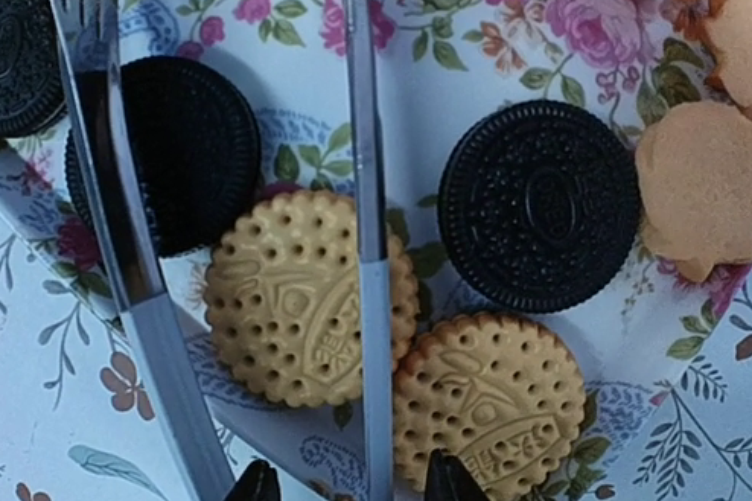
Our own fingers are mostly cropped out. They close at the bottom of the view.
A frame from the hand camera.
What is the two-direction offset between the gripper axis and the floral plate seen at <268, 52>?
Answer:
left: 0.8 inches; up: 2.8 inches
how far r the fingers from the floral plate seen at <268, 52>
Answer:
around 3.8 inches
